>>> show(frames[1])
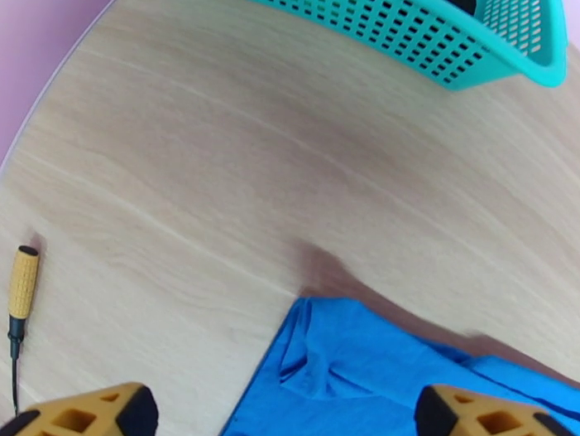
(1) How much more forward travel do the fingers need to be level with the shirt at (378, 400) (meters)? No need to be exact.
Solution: ~0.08 m
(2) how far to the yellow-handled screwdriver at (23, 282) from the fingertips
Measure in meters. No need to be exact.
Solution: ~0.22 m
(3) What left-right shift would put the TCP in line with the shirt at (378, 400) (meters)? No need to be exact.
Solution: right: 0.07 m
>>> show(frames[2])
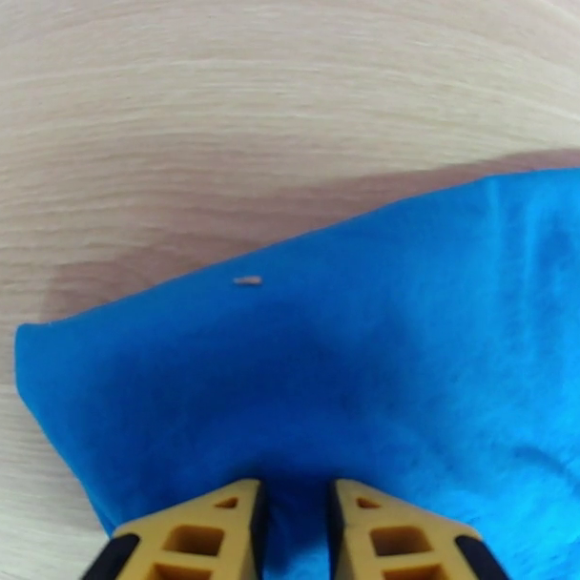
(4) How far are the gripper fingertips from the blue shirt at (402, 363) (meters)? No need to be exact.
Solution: ~0.04 m
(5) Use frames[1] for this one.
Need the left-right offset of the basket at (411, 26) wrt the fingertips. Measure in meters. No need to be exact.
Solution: right: 0.08 m
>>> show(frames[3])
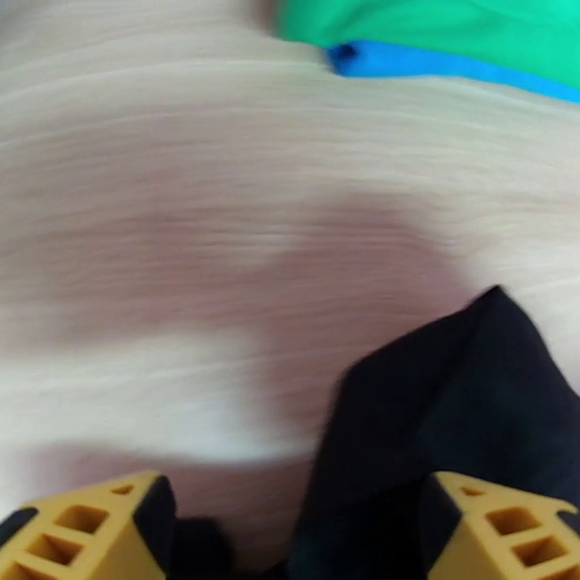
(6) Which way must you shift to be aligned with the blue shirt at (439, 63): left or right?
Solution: right
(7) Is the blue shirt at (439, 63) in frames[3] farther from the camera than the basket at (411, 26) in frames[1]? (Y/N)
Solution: N
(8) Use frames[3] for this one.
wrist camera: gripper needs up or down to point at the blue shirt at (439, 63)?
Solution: up
